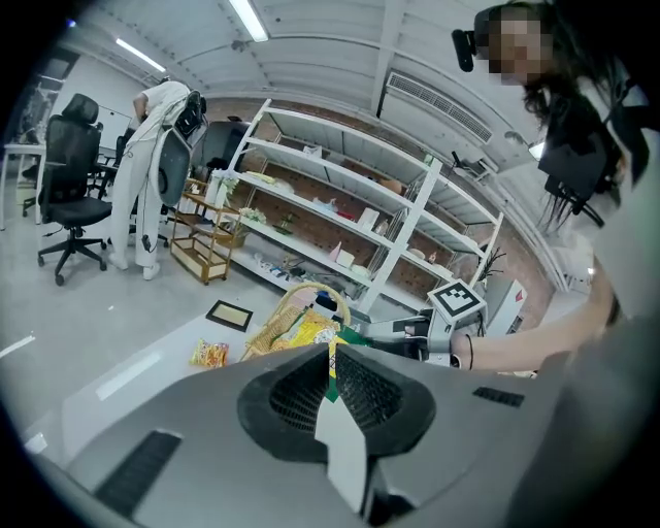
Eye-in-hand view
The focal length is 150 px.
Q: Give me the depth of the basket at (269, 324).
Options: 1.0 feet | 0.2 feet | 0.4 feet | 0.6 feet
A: 1.0 feet
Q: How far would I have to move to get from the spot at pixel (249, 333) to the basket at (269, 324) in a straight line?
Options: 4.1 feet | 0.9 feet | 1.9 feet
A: 0.9 feet
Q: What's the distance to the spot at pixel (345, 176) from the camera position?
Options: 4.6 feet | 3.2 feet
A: 4.6 feet
